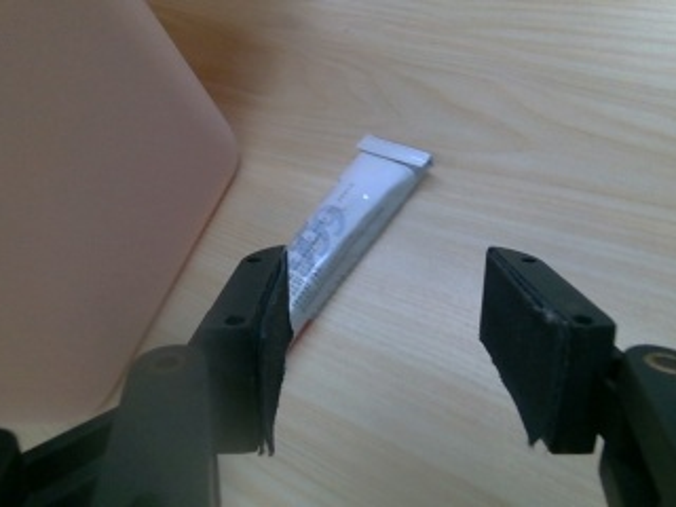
How far away does the small white tube at pixel (x=349, y=222) sit from the point where this was shot?
7.1 inches.
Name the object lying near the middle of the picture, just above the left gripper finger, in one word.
Tube
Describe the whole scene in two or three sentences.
A small whitish tube with a flat crimped end lies diagonally on a light wood-grain surface. Two black gripper fingers reach in from the bottom, open on either side. A large, smooth pinkish-beige object fills the upper left.
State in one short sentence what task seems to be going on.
A gripper seems to be getting ready to pick up a small tube.
Is the point at (x=398, y=134) nearer to the point the photo was taken from than the point at (x=434, y=336)?
Nope.
Q: distance between the point at (x=11, y=379) and the small white tube at pixel (x=349, y=222)?
4.9 inches.
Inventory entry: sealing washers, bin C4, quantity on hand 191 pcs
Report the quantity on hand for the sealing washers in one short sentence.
There are 191 pcs of sealing washers on hand.
